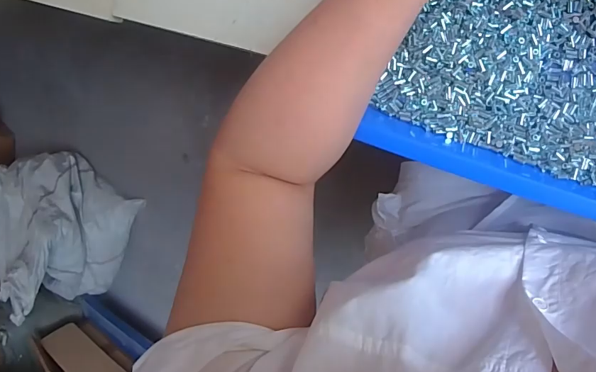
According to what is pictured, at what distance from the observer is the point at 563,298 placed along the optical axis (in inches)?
8.71

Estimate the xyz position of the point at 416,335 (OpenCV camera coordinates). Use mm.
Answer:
(59, 82, 219)

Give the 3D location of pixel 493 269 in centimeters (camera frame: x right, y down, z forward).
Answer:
(12.1, 5.7, 25.7)

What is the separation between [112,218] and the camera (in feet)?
5.596

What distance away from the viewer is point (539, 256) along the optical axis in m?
0.256

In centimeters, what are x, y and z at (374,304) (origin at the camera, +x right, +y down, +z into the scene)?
(3.9, 6.5, 22.9)

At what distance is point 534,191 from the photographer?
29.1cm

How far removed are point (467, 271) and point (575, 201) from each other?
0.107 meters

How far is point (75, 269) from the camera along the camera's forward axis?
1.673 metres

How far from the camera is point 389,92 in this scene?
34.0 centimetres

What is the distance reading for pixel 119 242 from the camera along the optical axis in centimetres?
173.0

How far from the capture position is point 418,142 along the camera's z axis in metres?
0.331

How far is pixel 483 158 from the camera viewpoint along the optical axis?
31.3 cm
